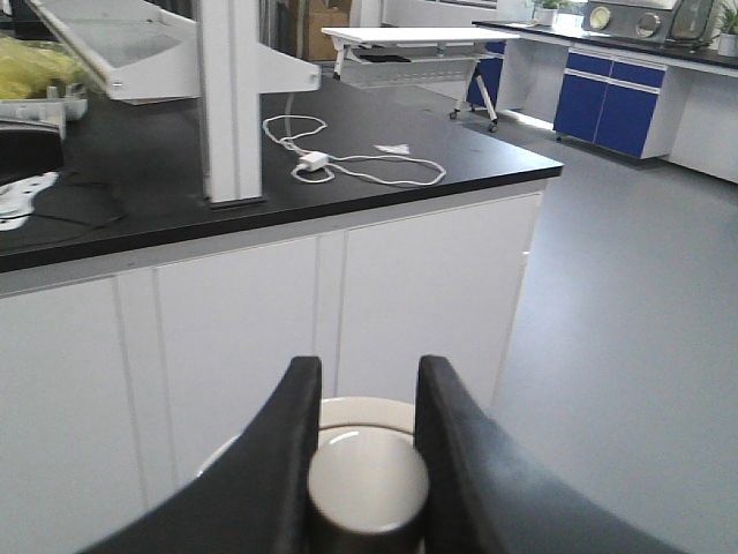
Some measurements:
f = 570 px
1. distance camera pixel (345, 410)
5.9 inches
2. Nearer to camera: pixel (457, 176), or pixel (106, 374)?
pixel (106, 374)
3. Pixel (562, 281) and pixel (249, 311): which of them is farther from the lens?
pixel (562, 281)
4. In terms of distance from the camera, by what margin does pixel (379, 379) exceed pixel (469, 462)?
48.2 inches
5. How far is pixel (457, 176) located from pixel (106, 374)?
29.6 inches
